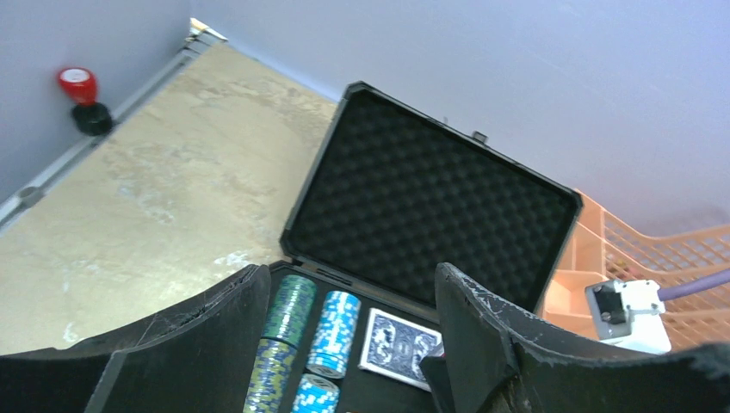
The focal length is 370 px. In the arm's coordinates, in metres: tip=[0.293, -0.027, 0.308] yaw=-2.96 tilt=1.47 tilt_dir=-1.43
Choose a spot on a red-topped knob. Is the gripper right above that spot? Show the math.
Red-topped knob: pixel (77, 81)
Where the gripper would land: (243, 395)
Error right in the picture ≈ -0.253 m
Error up in the picture ≈ 0.291 m
Picture right, in the arm's axes = (cos(yaw), sin(yaw)) = (cos(-2.96), sin(-2.96)) = (-0.984, -0.181)
Picture up, in the arm's axes = (-sin(yaw), cos(yaw)) = (0.181, -0.984)
Move = error right · picture right + error up · picture up = -0.253 · (-0.984, -0.181) + 0.291 · (0.181, -0.984) = (0.302, -0.241) m
Goal = tip + move = (0.293, -0.027) + (0.302, -0.241) = (0.595, -0.268) m
Distance to move = √(0.302² + (-0.241)²) = 0.386 m
Lined up (within 0.02 m)? 0.386 ≥ 0.02, so no
